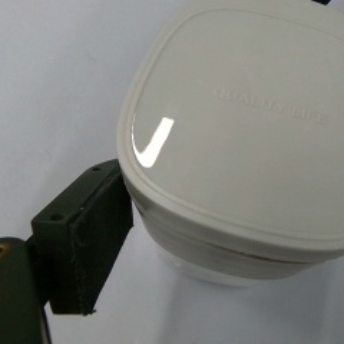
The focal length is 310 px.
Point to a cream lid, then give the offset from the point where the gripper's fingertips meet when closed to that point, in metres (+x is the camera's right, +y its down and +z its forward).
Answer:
(259, 122), offset (-0.005, -0.014, -0.034)

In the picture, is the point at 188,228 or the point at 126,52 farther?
the point at 126,52

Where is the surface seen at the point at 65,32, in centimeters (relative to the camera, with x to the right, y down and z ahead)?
(-8.2, -10.9, 25.7)

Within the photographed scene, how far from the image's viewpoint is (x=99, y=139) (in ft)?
0.713

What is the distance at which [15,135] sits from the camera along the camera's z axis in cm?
22.4

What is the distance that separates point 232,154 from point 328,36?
0.047m

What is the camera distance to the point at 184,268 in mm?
179

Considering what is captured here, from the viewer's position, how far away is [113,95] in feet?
0.757

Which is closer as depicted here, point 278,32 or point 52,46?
point 278,32

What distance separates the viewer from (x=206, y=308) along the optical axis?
0.559ft

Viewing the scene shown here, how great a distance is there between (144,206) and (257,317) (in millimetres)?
123

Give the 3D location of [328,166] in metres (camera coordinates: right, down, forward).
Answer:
(0.038, -0.001, 0.070)

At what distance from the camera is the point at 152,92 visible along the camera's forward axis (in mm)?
80

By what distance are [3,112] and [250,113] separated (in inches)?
8.14

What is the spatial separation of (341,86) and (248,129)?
0.029 meters

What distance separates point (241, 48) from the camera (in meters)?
0.083

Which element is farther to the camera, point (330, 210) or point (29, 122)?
point (29, 122)

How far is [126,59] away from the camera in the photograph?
0.796ft
